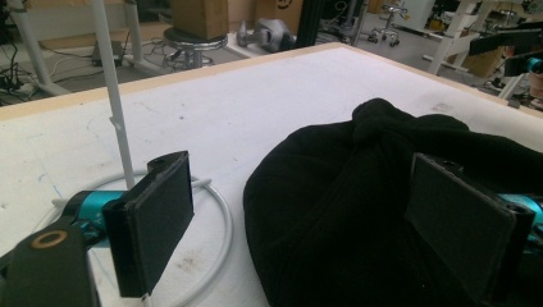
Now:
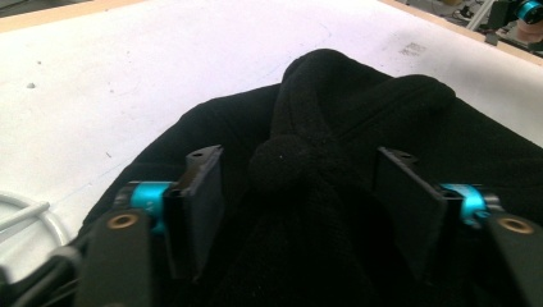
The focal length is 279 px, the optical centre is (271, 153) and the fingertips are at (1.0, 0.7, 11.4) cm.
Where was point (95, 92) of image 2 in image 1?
[219, 124]
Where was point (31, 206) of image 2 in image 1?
[201, 179]
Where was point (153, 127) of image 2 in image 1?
[259, 145]
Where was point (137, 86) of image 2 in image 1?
[244, 121]
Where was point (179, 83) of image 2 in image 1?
[271, 121]
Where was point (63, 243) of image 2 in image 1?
[221, 202]
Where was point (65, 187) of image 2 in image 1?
[215, 173]
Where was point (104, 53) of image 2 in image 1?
[219, 100]
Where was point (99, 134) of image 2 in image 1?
[227, 148]
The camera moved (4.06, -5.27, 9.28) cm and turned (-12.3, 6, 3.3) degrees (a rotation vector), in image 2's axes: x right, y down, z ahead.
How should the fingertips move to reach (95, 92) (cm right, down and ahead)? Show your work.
Match in image 1: (219, 124)
Lens distortion: small
Corrected for the turn = (219, 124) rotated by (12.3, -6, -3.3) degrees = (181, 64)
Disparity in x = 181 - 95 = 86 px
Pixels from centre = 181 - 271 = -90 px
Depth = (focal length · move right - pixels from centre · move ahead) / disparity = (279 · 4.06 - (-90) · 9.28) / 86 = (1132.74 - (-835.2)) / 86 = 1967.94 / 86 = 22.9 cm
Right of the camera ≈ -14.7 cm
Down from the camera ≈ -5.0 cm
Offset = (right, down, depth) - fingertips = (-14.7, -5.0, 22.9) - (1.0, 0.7, 11.4) = (-15.7, -5.7, 11.5) cm
Would the fingertips close on that exact spot? no
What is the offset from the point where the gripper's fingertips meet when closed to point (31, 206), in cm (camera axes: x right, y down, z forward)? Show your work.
Match in image 1: (201, 179)
Lens distortion: small
Corrected for the turn = (201, 179) rotated by (12.3, -6, -3.3) degrees = (169, 124)
Disparity in x = 169 - 31 = 138 px
Pixels from centre = 169 - 271 = -102 px
Depth = (focal length · move right - pixels from centre · move ahead) / disparity = (279 · 4.06 - (-102) · 9.28) / 138 = (1132.74 - (-946.56)) / 138 = 2079.3 / 138 = 15.1 cm
Right of the camera ≈ -13.2 cm
Down from the camera ≈ 2.9 cm
Offset = (right, down, depth) - fingertips = (-13.2, 2.9, 15.1) - (1.0, 0.7, 11.4) = (-14.2, 2.2, 3.7) cm
Would the fingertips close on that exact spot? no
